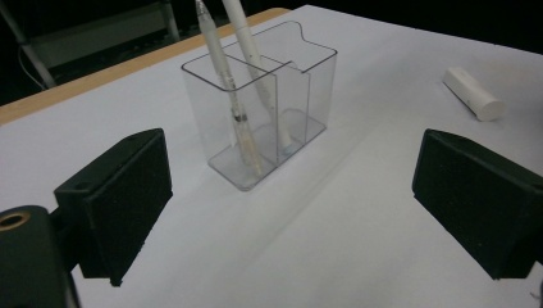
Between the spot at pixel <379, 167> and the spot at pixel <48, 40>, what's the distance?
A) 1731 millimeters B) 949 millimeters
A) 1731 millimeters
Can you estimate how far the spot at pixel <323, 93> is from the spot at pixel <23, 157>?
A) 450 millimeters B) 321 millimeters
B) 321 millimeters
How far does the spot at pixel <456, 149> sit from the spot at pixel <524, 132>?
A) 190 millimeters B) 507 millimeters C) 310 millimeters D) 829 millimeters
C) 310 millimeters
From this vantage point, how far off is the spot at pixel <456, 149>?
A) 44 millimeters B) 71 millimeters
B) 71 millimeters
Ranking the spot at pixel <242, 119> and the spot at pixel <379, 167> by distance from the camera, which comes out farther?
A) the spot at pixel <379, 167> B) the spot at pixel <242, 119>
A) the spot at pixel <379, 167>
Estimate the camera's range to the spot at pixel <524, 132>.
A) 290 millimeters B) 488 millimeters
A) 290 millimeters
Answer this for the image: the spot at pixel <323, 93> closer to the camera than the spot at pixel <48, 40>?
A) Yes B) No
A) Yes
